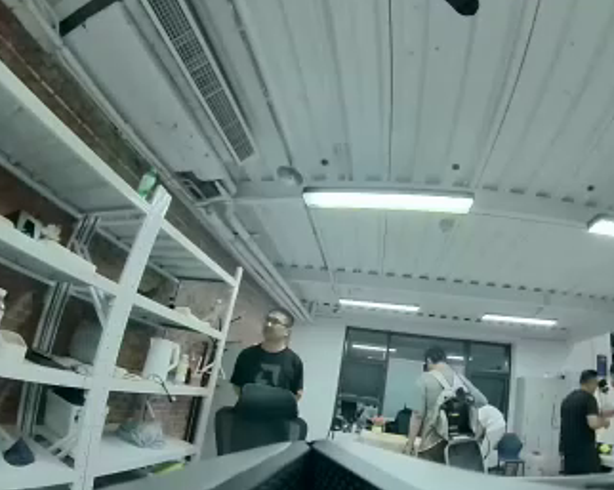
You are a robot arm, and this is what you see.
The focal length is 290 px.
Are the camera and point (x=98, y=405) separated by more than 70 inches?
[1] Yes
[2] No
2
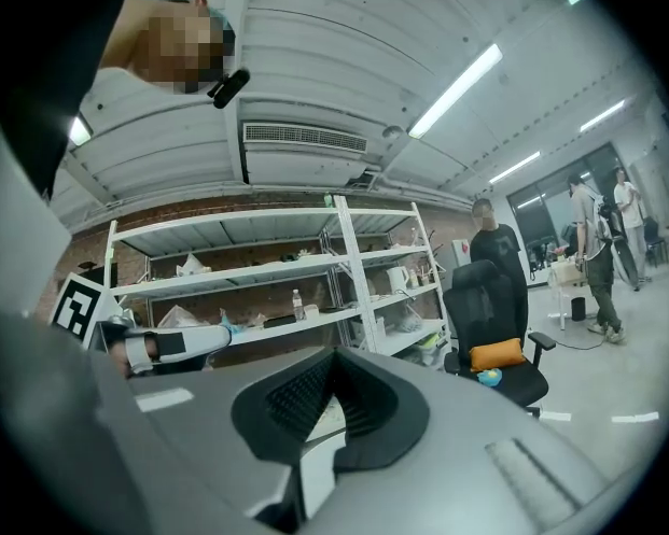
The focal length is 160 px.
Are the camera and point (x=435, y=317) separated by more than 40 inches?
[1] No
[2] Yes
2
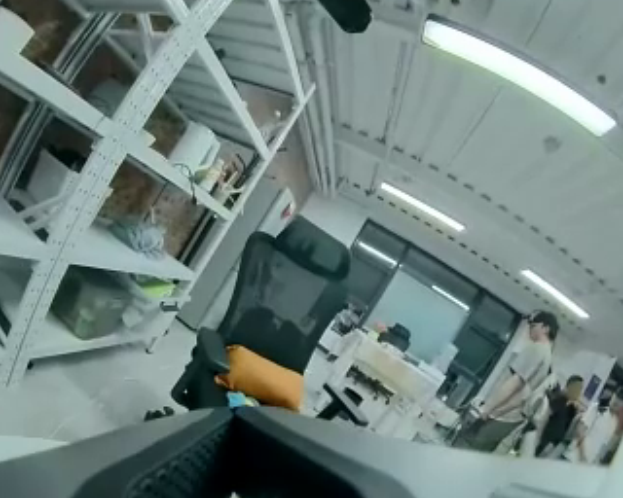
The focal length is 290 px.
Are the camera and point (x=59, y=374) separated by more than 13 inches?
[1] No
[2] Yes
2
